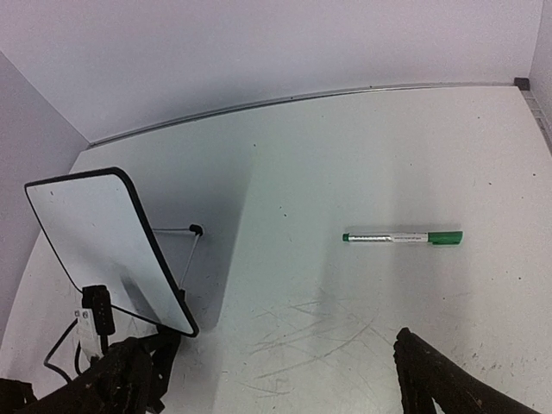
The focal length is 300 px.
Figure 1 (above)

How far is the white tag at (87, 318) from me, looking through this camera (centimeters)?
Depth: 25.0 cm.
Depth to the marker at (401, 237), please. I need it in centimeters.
It's 31.3 cm away.
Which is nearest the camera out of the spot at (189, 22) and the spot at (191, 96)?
Should be the spot at (189, 22).
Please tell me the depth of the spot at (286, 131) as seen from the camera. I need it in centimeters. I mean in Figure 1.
Close to 48.0 cm.
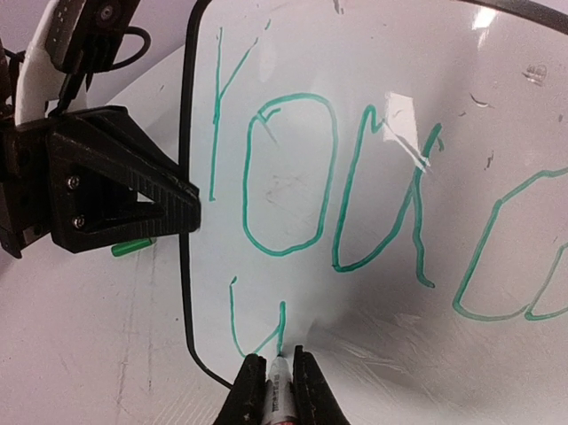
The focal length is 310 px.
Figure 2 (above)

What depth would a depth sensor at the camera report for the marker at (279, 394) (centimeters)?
The depth is 7.4 cm.
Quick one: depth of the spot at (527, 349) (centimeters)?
Approximately 7.3 cm.
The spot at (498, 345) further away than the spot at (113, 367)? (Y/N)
N
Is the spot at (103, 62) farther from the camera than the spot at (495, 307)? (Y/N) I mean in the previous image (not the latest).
Y
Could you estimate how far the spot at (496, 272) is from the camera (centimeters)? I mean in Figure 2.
That's 7.4 cm.
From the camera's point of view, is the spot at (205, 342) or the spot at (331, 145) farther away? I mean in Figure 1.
The spot at (331, 145), by depth.
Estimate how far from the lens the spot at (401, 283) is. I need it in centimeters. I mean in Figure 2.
9.2 cm, roughly.
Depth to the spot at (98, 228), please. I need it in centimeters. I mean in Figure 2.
It's 13.0 cm away.
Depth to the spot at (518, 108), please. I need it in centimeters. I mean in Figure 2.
I'd say 5.9 cm.
